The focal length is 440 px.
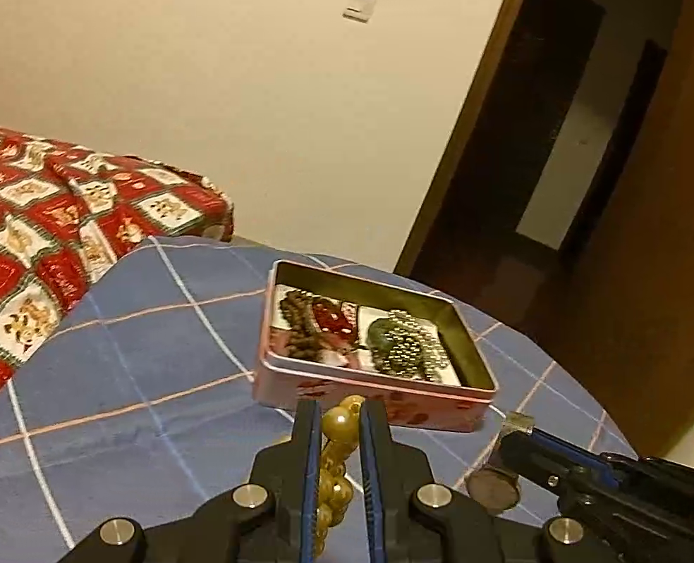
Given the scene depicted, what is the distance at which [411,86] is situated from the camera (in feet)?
4.422

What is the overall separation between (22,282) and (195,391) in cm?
20.0

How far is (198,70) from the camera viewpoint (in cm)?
134.6

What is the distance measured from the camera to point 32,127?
1.426 m

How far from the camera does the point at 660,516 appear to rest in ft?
0.336

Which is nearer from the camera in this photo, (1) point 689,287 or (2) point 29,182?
(2) point 29,182

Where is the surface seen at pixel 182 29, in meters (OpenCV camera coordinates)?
(-0.574, -0.900, 1.274)

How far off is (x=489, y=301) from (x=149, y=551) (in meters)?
2.312

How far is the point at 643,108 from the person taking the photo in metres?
2.622

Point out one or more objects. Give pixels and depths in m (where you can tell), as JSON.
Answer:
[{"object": "yellow bead bracelet", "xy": [334, 468]}, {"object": "open pink tin", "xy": [426, 408], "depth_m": 0.335}]

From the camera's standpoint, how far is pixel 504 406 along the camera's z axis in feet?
1.330

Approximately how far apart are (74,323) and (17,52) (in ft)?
6.038

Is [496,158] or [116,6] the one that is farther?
[496,158]

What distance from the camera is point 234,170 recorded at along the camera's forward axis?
1.515m

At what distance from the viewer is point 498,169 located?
118.27 inches

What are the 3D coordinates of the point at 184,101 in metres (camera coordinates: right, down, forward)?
(-0.581, -0.655, 1.398)

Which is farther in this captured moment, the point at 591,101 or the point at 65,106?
the point at 591,101

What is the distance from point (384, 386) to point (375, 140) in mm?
1260
